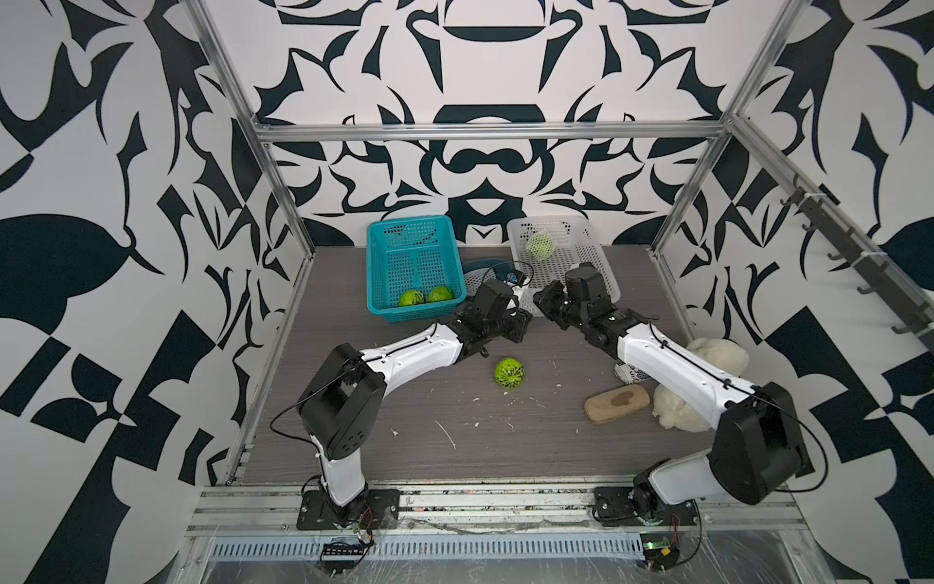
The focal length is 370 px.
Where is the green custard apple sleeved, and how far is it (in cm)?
(540, 246), 113.1 cm
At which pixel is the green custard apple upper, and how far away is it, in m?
(509, 374), 0.880 m
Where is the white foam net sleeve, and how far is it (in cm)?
(540, 245), 112.8 cm
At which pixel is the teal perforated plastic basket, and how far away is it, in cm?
(404, 254), 120.1 cm
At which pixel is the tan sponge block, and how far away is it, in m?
(600, 407), 0.861 m
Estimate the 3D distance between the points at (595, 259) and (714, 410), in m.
0.681
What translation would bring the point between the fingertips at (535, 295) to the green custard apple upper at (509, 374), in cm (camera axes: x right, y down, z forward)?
-6.0, 18.8, 1.3
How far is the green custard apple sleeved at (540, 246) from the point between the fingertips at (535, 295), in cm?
30.6
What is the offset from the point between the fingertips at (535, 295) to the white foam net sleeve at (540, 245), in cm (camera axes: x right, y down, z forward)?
6.3, -14.5, 26.1
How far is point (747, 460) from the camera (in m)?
0.425
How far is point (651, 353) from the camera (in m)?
0.554
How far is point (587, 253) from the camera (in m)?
1.142
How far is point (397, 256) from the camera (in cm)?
119.9
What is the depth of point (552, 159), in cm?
103.3
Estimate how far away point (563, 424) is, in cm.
86.8
